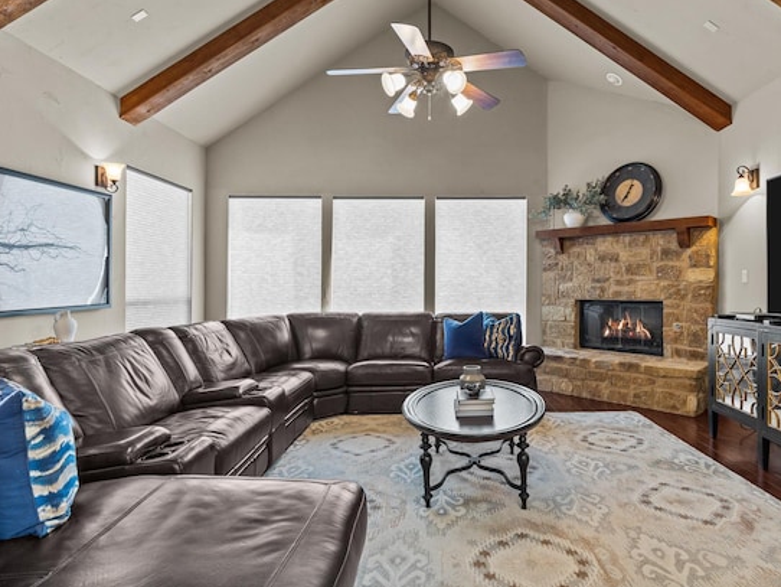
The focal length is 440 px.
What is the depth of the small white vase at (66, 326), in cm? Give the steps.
Edges: (65, 310), (65, 342)
Actual span ~ 20.9 cm
Apparent span = 342 - 310 = 32 px
Depth = focal length * actual span / apparent span = 440 * 20.9 / 32 = 287.4 cm
